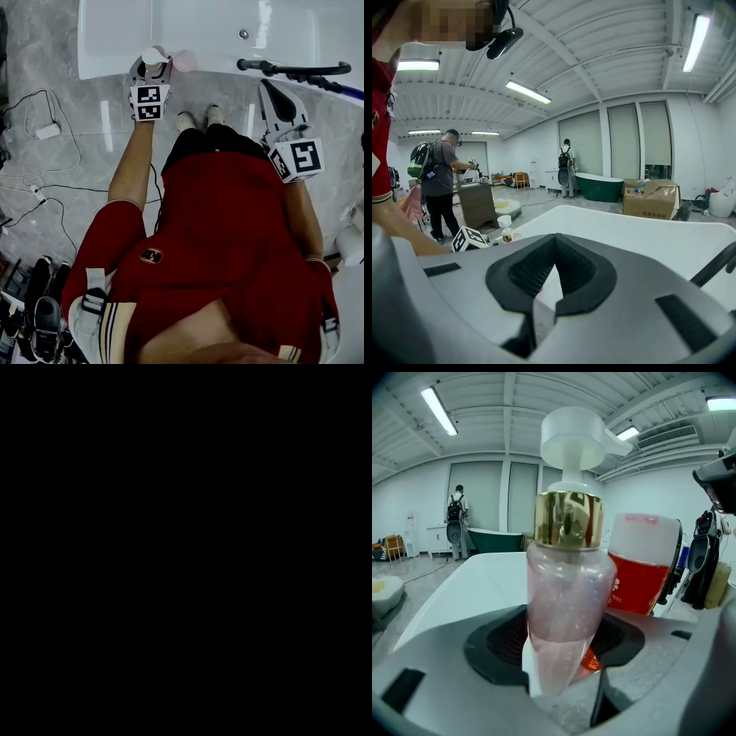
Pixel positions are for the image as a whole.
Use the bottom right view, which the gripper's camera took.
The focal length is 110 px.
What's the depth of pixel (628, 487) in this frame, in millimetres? 2646 millimetres
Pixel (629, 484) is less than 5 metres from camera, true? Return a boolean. true
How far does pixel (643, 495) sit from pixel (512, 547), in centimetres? 376.4 centimetres
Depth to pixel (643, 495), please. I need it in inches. 88.5 inches
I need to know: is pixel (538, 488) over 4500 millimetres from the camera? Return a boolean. false
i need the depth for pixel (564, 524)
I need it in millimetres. 64 millimetres
